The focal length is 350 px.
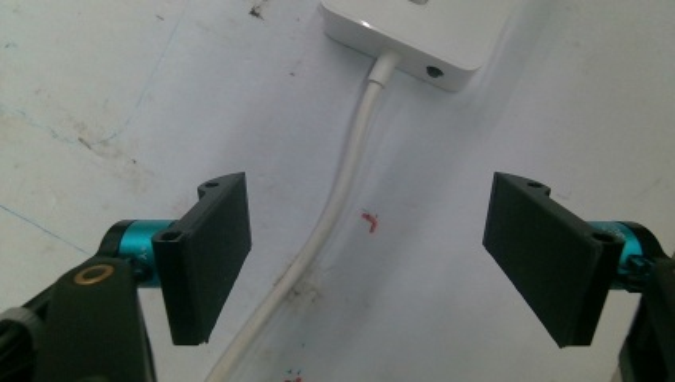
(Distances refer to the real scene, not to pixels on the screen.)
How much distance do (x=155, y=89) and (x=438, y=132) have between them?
16.4 centimetres

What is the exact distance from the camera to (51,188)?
0.664ft

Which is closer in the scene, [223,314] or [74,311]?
[74,311]

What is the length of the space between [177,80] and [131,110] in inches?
1.29

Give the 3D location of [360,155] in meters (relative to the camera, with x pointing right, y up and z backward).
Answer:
(0.012, 0.019, -0.186)

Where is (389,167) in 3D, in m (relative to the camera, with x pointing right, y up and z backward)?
(0.028, 0.013, -0.188)

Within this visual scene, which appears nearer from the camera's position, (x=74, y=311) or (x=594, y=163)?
(x=74, y=311)

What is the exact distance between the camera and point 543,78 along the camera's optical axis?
0.18 m

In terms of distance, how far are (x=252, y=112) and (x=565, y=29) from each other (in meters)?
0.18

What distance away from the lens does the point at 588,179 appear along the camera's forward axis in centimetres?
18.0

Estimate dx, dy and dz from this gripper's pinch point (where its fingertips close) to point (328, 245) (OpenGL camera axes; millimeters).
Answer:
(-14, -22, -75)

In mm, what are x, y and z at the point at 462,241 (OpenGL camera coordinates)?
(66, -27, -183)

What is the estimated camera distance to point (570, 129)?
18.2cm

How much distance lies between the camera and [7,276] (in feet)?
0.66

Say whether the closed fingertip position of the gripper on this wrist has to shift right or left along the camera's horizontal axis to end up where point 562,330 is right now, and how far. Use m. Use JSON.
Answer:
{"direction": "right", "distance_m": 0.042}

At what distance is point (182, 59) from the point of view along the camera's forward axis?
0.20m

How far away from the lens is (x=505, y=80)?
185 millimetres

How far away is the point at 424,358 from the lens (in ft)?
0.60

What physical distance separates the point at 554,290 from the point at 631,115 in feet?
0.51

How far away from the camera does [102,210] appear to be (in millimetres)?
199

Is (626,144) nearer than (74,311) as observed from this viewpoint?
No

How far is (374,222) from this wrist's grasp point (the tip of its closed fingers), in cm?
7.5

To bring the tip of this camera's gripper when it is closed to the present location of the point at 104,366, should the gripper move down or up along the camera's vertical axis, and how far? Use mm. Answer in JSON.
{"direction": "down", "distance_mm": 16}

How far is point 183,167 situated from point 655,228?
0.25m

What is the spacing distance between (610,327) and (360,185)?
0.15 metres
